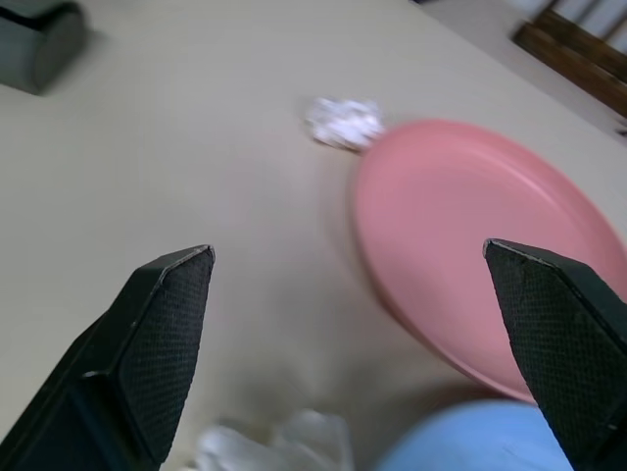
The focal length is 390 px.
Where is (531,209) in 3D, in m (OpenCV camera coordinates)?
(0.162, -0.018, 0.284)

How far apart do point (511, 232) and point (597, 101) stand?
0.31 metres

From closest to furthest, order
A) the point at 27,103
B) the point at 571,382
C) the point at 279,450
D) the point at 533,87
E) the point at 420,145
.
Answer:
the point at 571,382
the point at 279,450
the point at 27,103
the point at 420,145
the point at 533,87

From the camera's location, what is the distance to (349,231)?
225 mm

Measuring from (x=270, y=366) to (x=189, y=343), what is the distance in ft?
0.30

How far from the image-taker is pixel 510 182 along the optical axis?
294 mm

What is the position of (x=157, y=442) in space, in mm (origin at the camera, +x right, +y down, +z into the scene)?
(-27, 36, 67)

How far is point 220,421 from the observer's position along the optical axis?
15.1 cm

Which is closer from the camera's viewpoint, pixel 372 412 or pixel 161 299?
pixel 161 299

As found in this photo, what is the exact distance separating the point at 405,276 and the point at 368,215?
0.130 ft

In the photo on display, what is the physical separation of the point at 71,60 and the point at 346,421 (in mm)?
256

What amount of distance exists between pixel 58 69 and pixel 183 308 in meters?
0.22

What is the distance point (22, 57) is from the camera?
0.644ft

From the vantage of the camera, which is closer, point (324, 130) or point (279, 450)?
point (279, 450)

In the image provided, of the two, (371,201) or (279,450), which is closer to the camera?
(279,450)

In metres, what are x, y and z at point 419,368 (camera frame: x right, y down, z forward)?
(0.052, 0.065, 0.187)

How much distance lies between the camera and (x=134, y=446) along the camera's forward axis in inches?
2.48

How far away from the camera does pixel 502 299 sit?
94mm

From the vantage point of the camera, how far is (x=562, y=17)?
0.51 metres

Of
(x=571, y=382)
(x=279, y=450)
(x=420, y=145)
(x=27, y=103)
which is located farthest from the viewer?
(x=420, y=145)

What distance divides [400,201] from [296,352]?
116 mm

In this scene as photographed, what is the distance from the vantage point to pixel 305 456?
0.14 m

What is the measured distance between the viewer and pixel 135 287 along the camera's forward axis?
7.0 centimetres
